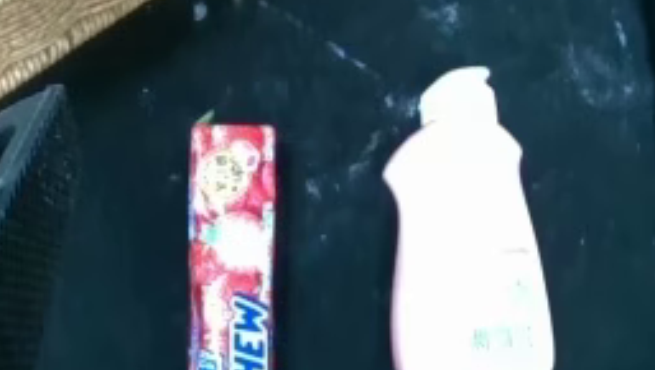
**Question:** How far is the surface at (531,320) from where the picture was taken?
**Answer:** ~28.1 centimeters

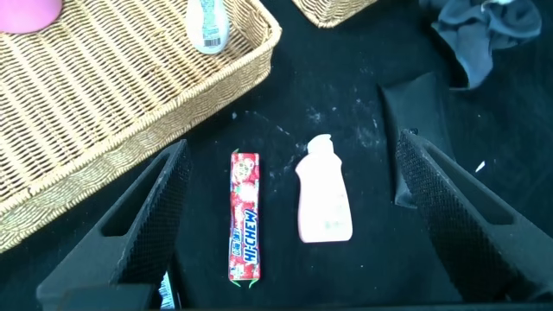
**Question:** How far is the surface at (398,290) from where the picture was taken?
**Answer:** ~29.3 centimeters

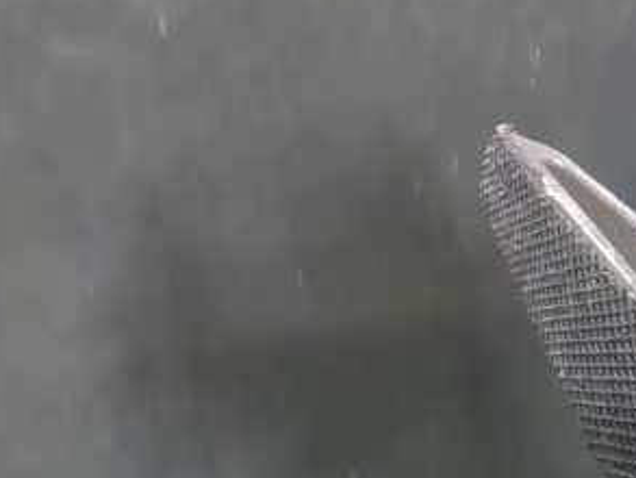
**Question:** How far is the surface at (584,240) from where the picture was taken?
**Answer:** ~10.7 centimeters

